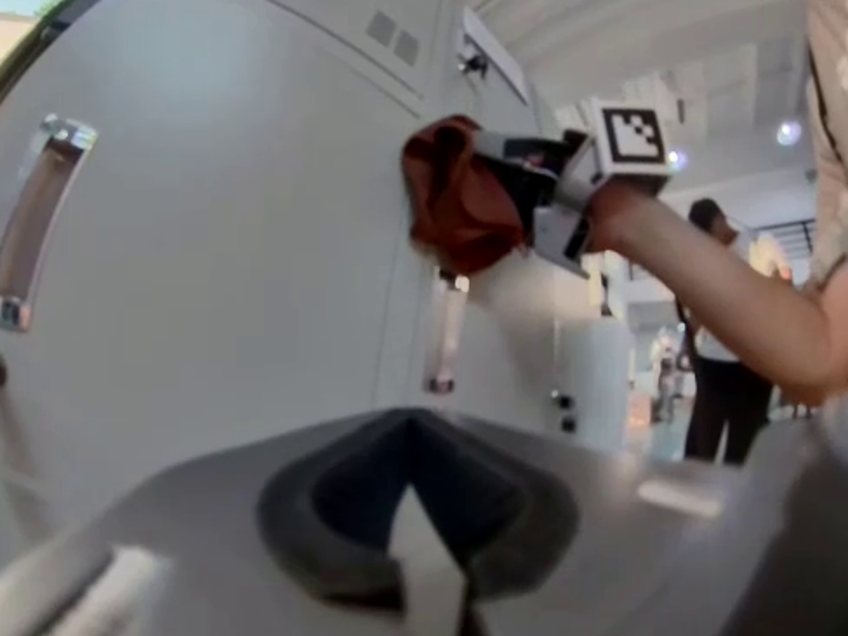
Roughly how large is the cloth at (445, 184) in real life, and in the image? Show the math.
Actual size ≈ 13.5 cm
Edge pixels: (420, 132), (486, 266)
Apparent size = √((486 - 420)² + (266 - 132)²) = 149 px
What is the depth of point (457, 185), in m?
0.203
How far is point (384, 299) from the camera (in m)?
0.189
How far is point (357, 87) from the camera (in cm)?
19.3
